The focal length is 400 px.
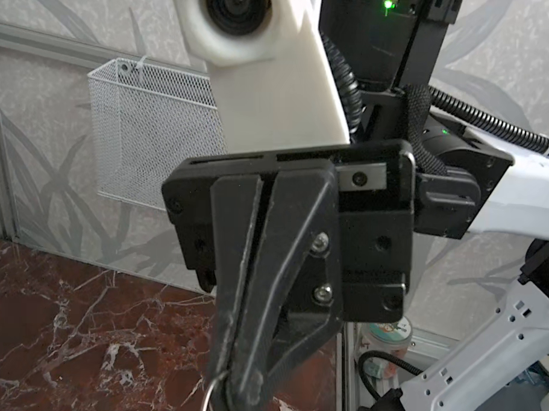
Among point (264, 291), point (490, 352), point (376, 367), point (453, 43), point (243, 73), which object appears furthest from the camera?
point (376, 367)

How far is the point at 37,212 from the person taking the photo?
2.687 feet

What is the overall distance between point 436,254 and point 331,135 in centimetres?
64.5

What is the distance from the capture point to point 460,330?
0.813 metres

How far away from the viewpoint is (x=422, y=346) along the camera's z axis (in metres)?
0.800

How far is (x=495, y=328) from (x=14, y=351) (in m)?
0.661

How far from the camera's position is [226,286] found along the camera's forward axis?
4.91 inches

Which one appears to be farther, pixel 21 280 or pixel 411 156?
pixel 21 280

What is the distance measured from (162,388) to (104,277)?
26.6 centimetres

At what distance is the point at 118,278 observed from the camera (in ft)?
2.508

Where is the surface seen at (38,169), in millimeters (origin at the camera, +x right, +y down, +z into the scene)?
(-457, -62, 774)

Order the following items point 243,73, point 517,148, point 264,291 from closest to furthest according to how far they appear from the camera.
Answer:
point 264,291, point 243,73, point 517,148

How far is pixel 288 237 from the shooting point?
0.436ft

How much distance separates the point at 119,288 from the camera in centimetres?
74.5

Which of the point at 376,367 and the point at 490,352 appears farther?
the point at 376,367

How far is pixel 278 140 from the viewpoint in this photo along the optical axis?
172 mm

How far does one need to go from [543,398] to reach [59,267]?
3.083 ft

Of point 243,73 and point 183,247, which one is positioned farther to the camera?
point 183,247

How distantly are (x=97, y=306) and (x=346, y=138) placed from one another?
0.659 meters

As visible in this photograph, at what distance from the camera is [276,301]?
122mm

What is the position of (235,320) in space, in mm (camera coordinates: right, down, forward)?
(-12, 32, 117)

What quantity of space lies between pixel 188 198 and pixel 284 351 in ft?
0.239

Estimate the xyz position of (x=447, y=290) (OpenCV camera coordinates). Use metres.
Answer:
(0.325, 0.156, 0.776)
